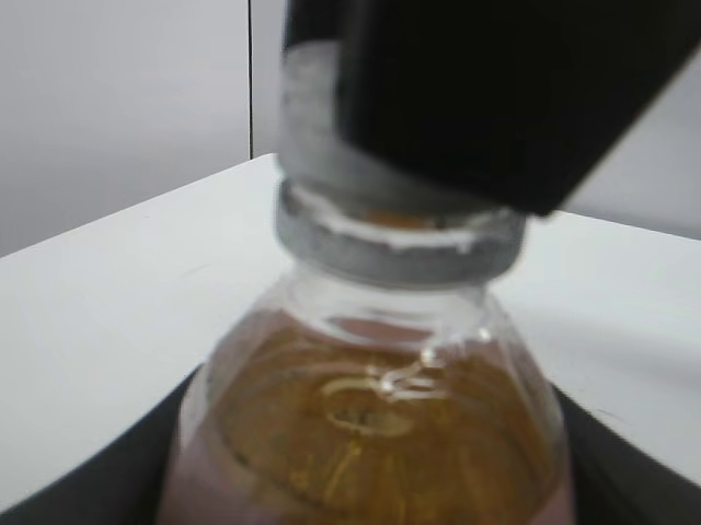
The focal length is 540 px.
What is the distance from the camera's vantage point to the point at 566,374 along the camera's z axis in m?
0.350

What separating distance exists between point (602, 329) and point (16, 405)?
1.255 ft

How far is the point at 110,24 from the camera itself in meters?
0.566

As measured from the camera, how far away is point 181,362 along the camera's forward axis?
13.35 inches

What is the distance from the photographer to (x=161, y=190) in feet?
2.255

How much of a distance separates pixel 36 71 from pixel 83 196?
0.447 ft

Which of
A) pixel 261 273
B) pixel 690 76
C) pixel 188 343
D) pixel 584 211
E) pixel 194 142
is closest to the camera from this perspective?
pixel 188 343

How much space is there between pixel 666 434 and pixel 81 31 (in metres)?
0.598

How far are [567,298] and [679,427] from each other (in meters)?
0.137

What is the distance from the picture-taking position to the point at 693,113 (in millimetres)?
527

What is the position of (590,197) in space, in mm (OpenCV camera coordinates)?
(265, -52, 598)

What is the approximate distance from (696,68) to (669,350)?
0.294 meters

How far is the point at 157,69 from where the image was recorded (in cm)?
63.0

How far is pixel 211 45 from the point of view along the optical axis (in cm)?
68.4

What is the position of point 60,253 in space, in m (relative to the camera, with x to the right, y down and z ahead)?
(-0.241, 0.007, 0.453)

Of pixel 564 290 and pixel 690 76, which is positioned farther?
pixel 690 76

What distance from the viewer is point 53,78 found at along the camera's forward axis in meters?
0.532

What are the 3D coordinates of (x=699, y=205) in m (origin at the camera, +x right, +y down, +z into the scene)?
(0.355, -0.040, 0.553)

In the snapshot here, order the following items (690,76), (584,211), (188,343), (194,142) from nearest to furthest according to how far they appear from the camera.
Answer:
1. (188,343)
2. (690,76)
3. (584,211)
4. (194,142)

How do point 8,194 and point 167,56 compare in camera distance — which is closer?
point 8,194

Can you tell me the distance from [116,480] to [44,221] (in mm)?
569

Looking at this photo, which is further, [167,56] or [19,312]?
[167,56]

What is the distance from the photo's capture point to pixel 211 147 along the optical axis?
0.734 metres
